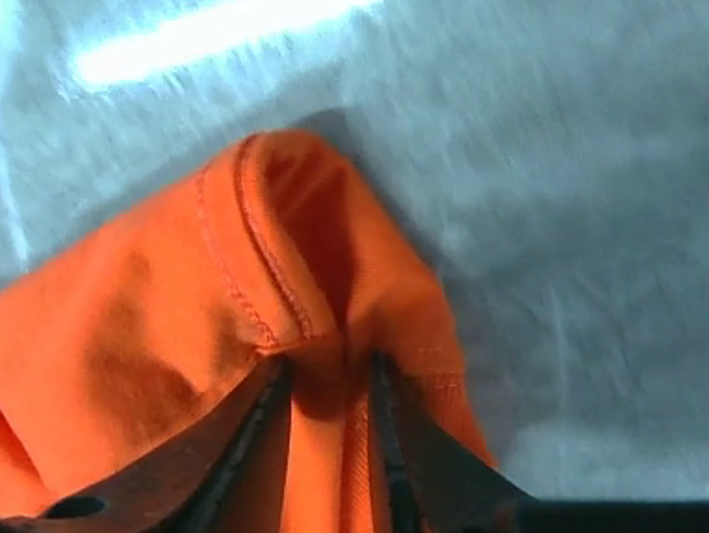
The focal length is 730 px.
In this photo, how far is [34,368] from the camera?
0.148 meters

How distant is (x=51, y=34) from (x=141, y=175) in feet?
0.105

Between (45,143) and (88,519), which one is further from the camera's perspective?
(45,143)

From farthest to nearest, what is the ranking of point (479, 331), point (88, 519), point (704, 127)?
point (479, 331)
point (704, 127)
point (88, 519)

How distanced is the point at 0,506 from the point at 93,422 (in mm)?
47

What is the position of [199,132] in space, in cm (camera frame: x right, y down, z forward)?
(-3.0, -2.6, 14.3)

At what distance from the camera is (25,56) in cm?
14.8

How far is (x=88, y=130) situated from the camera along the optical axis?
150 mm

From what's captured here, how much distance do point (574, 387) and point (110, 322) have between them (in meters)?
0.090

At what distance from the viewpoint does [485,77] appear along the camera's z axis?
0.122 meters

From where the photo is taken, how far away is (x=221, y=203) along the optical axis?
0.124m

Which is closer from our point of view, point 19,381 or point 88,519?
point 88,519

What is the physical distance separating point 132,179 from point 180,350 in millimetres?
38

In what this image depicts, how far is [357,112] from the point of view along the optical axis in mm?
131

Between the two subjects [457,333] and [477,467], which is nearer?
[477,467]

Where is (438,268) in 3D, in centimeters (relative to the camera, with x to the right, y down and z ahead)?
(1.6, 0.0, 13.8)

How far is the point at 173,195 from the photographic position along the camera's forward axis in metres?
0.134

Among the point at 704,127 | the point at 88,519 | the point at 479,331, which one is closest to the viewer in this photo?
the point at 88,519

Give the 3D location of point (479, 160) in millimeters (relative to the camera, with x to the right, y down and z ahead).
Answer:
(22, -18, 128)

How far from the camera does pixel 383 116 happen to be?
130 mm

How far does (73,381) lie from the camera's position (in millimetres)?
143

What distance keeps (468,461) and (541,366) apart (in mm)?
54
